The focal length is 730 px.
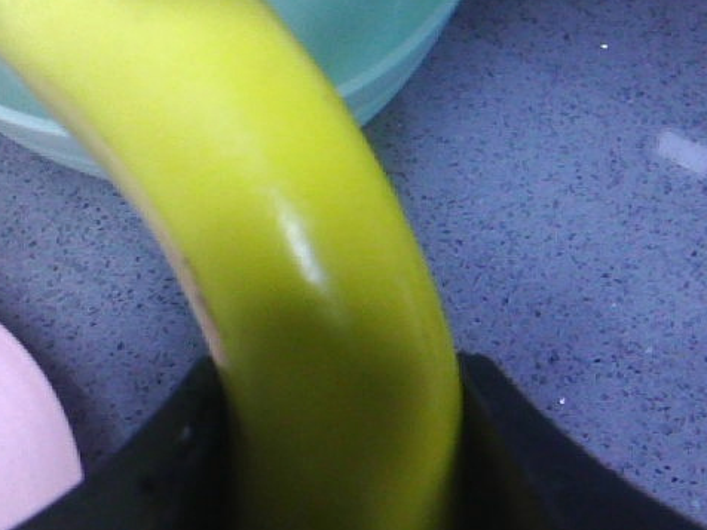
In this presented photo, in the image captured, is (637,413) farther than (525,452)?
Yes

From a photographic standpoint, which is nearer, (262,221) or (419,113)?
(262,221)

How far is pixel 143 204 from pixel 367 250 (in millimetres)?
29

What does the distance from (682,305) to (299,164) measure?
234 mm

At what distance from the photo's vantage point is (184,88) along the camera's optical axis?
0.276 feet

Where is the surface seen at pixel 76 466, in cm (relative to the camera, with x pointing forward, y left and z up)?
(22.3, 8.4, -6.1)

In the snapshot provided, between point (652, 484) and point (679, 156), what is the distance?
131 mm

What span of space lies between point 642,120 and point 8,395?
262 millimetres

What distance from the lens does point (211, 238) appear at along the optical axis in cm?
8.7

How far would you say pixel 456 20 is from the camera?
0.322 meters

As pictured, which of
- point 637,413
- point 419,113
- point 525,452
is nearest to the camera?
point 525,452

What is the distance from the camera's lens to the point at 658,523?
69 millimetres

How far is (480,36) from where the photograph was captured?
320 millimetres

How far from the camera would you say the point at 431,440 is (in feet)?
0.301

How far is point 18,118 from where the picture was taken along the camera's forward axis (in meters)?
0.188

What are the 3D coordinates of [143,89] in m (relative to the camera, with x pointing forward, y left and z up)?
(0.084, 0.024, 0.020)

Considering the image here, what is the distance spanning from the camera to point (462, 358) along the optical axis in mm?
117

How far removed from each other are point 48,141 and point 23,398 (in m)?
0.087

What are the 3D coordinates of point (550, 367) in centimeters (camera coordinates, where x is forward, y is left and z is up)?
(26.7, -7.1, -3.7)

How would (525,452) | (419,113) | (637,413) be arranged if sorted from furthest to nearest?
(419,113)
(637,413)
(525,452)

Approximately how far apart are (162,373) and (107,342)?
23 millimetres

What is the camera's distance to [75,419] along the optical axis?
25.1cm

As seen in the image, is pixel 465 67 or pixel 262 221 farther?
pixel 465 67
